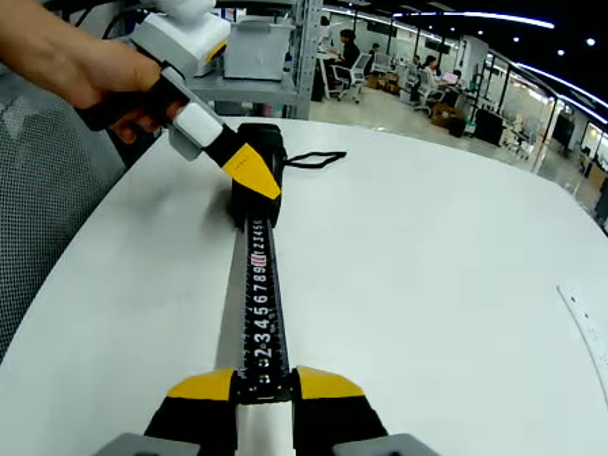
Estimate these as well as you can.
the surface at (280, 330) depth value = 133 millimetres
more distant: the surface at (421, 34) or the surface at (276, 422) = the surface at (421, 34)
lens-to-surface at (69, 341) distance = 138 millimetres
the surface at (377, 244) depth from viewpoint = 278 millimetres
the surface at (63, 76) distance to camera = 139 millimetres
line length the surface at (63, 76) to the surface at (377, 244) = 320 millimetres
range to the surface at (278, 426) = 133 millimetres
